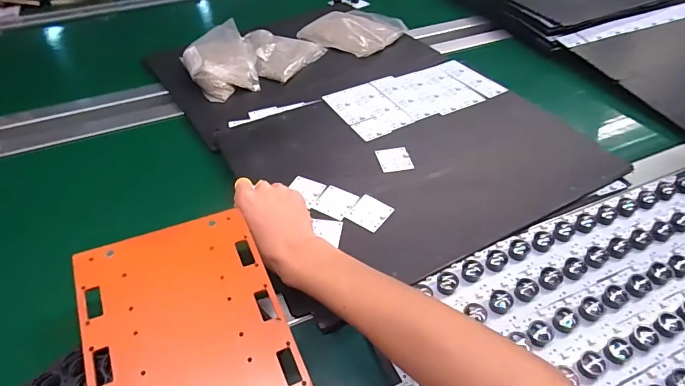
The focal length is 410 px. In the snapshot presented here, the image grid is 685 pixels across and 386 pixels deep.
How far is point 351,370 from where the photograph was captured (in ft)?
1.264

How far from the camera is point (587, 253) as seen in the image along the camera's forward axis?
1.522 feet

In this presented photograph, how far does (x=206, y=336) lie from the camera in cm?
34.7

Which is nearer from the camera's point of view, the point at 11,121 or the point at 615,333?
the point at 615,333

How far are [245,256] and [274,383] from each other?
125 millimetres

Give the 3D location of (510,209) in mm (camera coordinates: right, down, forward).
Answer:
(214, 22, 521)

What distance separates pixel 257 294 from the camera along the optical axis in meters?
0.376

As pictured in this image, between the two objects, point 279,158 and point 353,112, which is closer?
point 279,158

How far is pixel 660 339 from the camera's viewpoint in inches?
15.32

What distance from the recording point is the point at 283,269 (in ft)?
1.283

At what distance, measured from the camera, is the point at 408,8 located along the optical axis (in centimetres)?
127.9

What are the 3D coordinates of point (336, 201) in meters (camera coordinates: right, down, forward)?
(-0.008, 0.012, 0.523)

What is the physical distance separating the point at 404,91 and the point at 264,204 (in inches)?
14.93

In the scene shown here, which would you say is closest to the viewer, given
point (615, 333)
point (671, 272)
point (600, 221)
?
point (615, 333)

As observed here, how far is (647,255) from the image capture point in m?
0.468

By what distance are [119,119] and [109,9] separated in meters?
0.508

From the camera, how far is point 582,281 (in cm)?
44.7

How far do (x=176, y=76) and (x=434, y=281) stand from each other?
0.603 meters

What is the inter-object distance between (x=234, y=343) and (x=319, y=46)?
628 mm

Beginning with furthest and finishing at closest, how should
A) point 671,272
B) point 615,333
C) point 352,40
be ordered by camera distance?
point 352,40 → point 671,272 → point 615,333

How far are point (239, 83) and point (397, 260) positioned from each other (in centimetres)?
44.2

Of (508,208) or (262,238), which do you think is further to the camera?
(508,208)

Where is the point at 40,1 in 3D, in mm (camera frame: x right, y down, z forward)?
(-728, -459, 1013)
